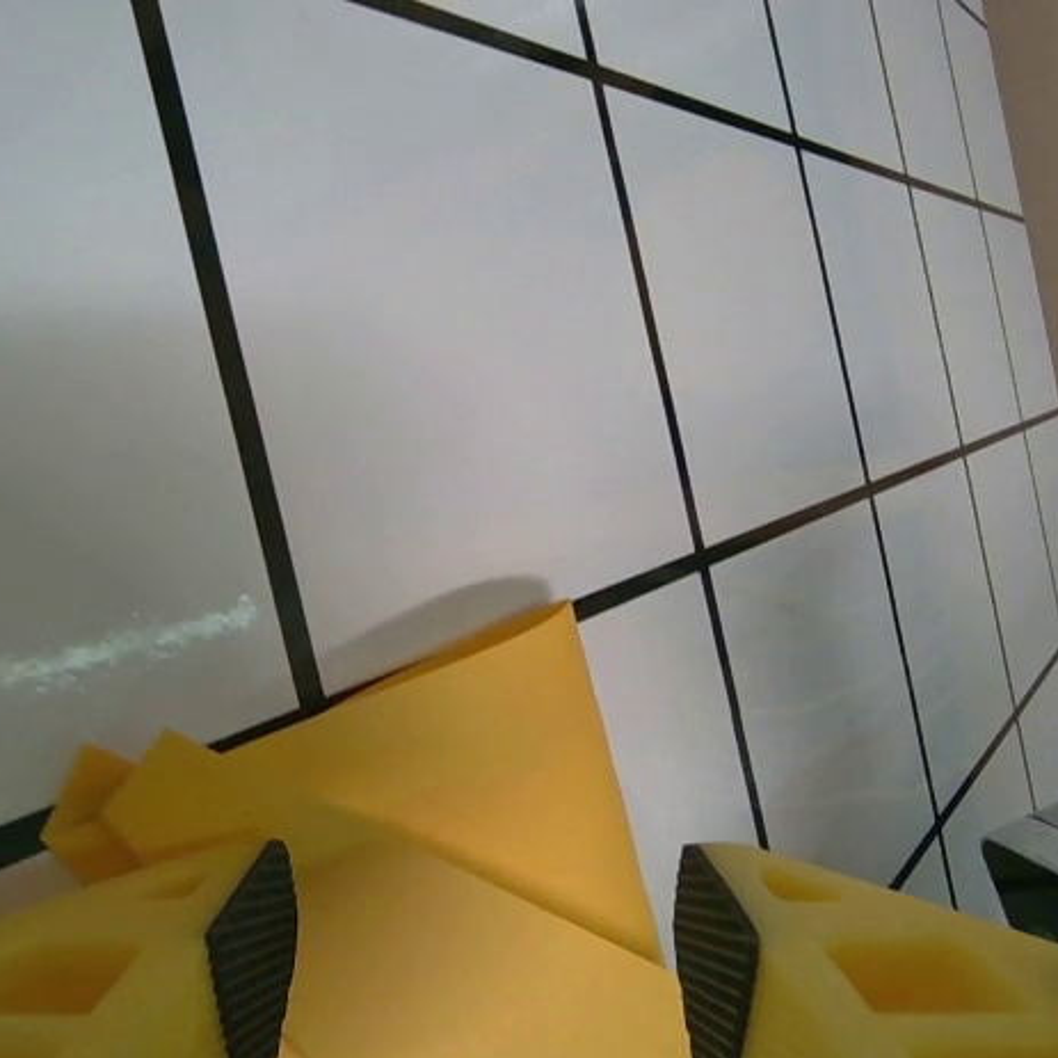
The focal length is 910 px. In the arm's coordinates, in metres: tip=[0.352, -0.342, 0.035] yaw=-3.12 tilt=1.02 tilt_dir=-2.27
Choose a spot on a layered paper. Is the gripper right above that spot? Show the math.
Layered paper: pixel (476, 780)
Where the gripper would land: (340, 865)
Offset right in the image ≈ 0.023 m
Offset up in the image ≈ 0.010 m
Image right, in the arm's axes = (cos(yaw), sin(yaw)) = (cos(-3.12), sin(-3.12)) = (-1.000, -0.022)
Image up, in the arm's axes = (-sin(yaw), cos(yaw)) = (0.022, -1.000)
Move = offset right × image right + offset up × image up = 0.023 × (-1.000, -0.022) + 0.010 × (0.022, -1.000) = (-0.023, -0.011) m
New position = tip + move = (0.352, -0.342) + (-0.023, -0.011) = (0.329, -0.353) m
Length of the move = √((-0.023)² + (-0.011)²) = 0.025 m
Lined up (within 0.02 m)? 0.025 ≥ 0.02, so no
